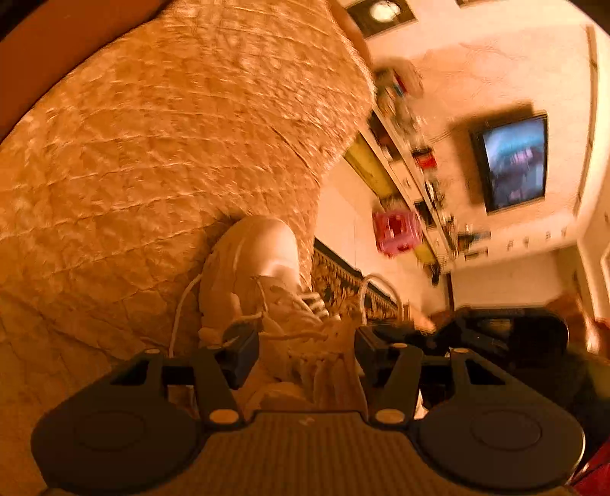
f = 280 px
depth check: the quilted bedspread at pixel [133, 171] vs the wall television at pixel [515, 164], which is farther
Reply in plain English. In this photo, of the quilted bedspread at pixel [133, 171] and the wall television at pixel [515, 164], the more distant one is the wall television.
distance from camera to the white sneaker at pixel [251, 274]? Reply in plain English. The white sneaker at pixel [251, 274] sits 29 centimetres from the camera.
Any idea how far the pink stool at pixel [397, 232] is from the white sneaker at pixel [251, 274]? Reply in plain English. Straight-line distance, the pink stool at pixel [397, 232] to the white sneaker at pixel [251, 274]: 179 centimetres.
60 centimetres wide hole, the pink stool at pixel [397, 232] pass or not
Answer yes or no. yes
